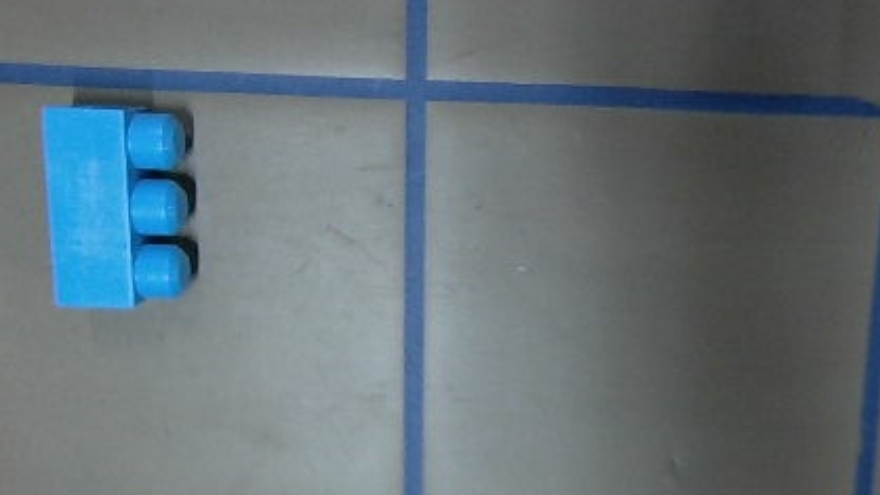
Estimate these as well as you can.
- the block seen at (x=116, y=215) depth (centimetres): 46
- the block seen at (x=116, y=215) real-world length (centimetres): 9
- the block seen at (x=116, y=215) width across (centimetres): 6
